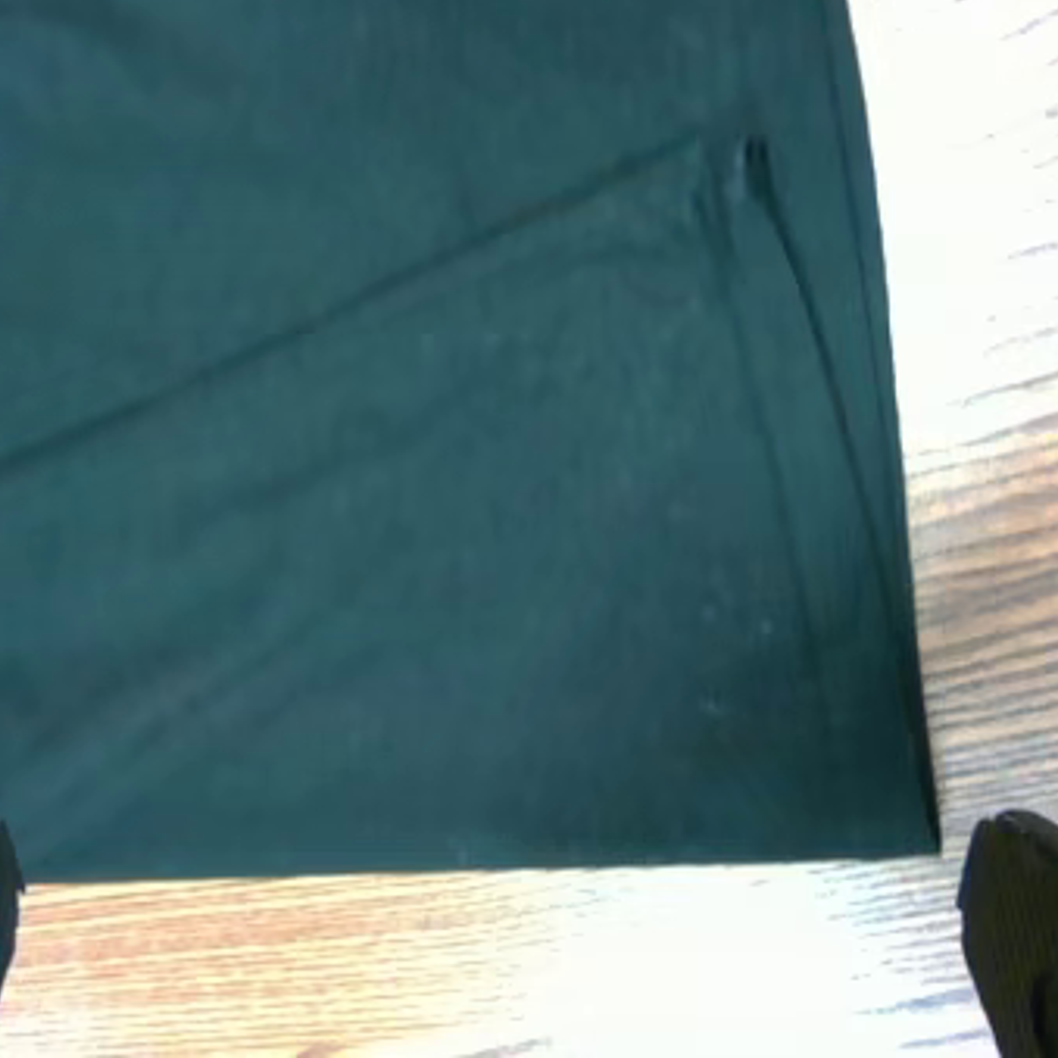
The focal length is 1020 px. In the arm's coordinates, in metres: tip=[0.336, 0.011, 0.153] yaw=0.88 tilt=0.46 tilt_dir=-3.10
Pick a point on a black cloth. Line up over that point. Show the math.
Black cloth: pixel (201, 444)
Going straight down, the gripper lands at: (703, 579)
Offset right in the image ≈ -0.146 m
Offset up in the image ≈ 0.030 m
Image right, in the arm's axes = (cos(yaw), sin(yaw)) = (cos(0.88), sin(0.88)) = (0.637, 0.771)
Image up, in the arm's axes = (-sin(yaw), cos(yaw)) = (-0.771, 0.637)
Move = offset right × image right + offset up × image up = -0.146 × (0.637, 0.771) + 0.030 × (-0.771, 0.637) = (-0.116, -0.093) m
Goal = tip + move = (0.336, 0.011) + (-0.116, -0.093) = (0.220, -0.082) m
Distance to move = √((-0.116)² + (-0.093)²) = 0.149 m
Already lined up (within 0.02 m)? 0.149 ≥ 0.02, so no
